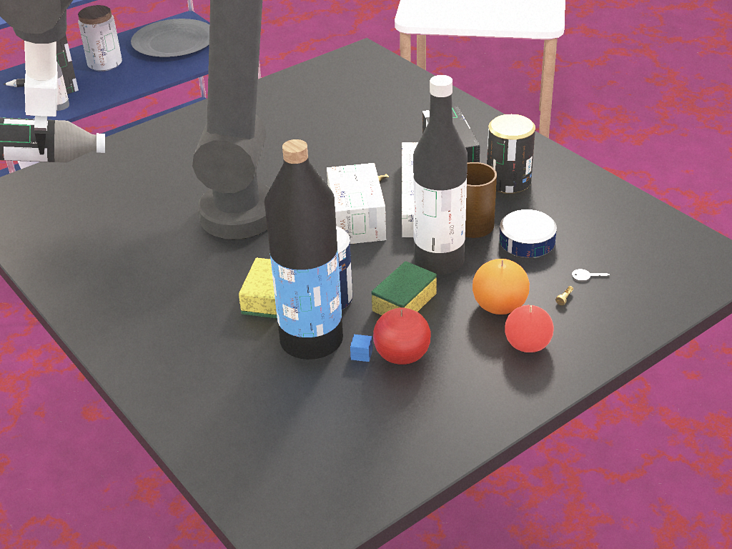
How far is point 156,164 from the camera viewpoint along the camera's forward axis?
184.5cm

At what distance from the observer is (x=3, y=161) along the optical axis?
10.410 feet

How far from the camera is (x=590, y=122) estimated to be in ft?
10.627

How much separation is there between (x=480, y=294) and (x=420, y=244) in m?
0.137

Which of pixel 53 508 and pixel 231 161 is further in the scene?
pixel 53 508

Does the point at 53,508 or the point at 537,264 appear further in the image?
the point at 53,508

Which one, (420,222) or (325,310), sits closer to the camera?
(325,310)

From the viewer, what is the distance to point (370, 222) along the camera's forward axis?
1626 millimetres

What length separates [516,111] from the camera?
130.17 inches

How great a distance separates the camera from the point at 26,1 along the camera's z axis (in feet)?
4.674

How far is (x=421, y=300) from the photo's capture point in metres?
1.512

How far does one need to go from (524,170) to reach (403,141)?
0.257 meters

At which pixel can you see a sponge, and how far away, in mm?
(259, 291), 1504 mm

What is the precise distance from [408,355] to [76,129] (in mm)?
652

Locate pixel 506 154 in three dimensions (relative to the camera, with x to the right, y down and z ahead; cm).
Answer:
(22.2, -19.0, 168.9)

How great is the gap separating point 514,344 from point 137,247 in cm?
61.5

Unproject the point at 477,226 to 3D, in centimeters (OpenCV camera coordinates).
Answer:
(17.0, -7.3, 163.7)

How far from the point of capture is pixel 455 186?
4.893 ft
